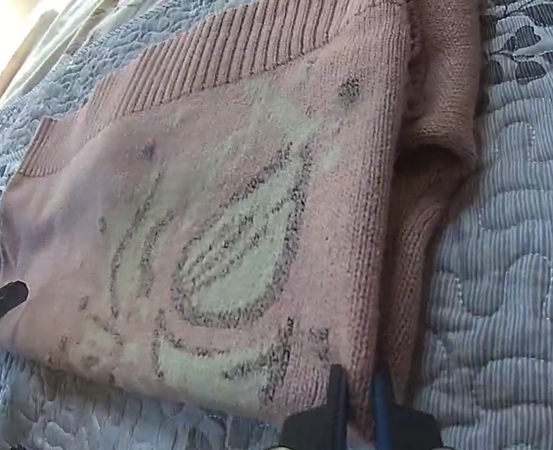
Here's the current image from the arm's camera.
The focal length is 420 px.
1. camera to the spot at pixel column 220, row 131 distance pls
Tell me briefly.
It's about 23.1 cm away.
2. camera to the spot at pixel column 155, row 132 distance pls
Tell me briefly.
It's about 26.6 cm away.
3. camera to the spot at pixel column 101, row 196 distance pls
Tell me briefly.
It's about 28.6 cm away.
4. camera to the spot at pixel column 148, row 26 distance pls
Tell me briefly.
It's about 46.6 cm away.
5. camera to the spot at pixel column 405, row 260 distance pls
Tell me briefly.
It's about 14.3 cm away.
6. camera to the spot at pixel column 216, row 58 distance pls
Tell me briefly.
It's about 26.1 cm away.
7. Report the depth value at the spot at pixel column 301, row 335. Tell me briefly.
14.8 cm.
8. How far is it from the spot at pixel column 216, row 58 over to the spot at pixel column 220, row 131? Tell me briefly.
That's roughly 6.5 cm.
